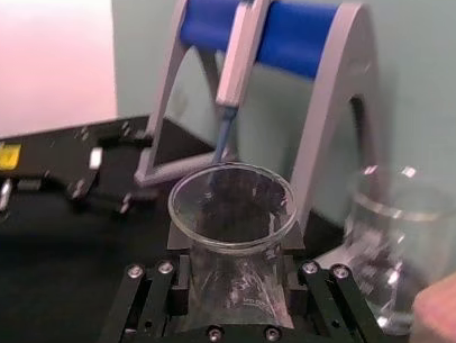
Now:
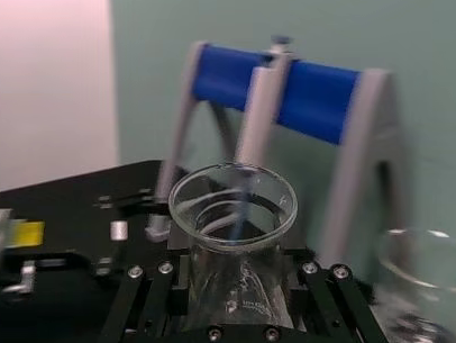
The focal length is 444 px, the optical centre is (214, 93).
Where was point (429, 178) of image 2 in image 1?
[407, 120]
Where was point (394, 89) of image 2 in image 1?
[371, 23]
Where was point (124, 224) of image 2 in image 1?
[101, 153]
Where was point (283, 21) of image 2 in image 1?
out of view
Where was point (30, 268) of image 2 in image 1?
[8, 187]
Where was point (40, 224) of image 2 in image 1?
[18, 147]
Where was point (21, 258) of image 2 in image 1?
[1, 179]
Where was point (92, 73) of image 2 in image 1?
[90, 29]
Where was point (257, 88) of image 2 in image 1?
[239, 26]
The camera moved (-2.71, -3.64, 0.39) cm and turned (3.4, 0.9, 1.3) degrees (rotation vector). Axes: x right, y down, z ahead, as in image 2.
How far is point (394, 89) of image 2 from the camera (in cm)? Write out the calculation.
In image 1: (371, 23)
Lens distortion: small
Without the rotation = (371, 23) rotated by (-3.4, -0.9, -1.3) degrees = (361, 47)
Shift in y = 47 - 89 = -42 px
Pixels from centre = 47 - 93 = -46 px
Depth = (focal length * move down - pixels from centre * move ahead) / shift = (444 * (-3.64) - (-46) * 0.39) / (-42) = (-1616.16 - (-17.94)) / (-42) = -1598.22 / (-42) = 38.1 cm
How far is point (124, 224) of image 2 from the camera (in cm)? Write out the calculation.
In image 1: (101, 153)
Lens distortion: small
Without the rotation = (101, 153) rotated by (-3.4, -0.9, -1.3) degrees = (94, 183)
Shift in y = 183 - 224 = -41 px
Pixels from centre = 183 - 93 = 90 px
Depth = (focal length * move down - pixels from centre * move ahead) / shift = (444 * (-3.64) - 90 * 0.39) / (-41) = (-1616.16 - 35.1) / (-41) = -1651.26 / (-41) = 40.3 cm
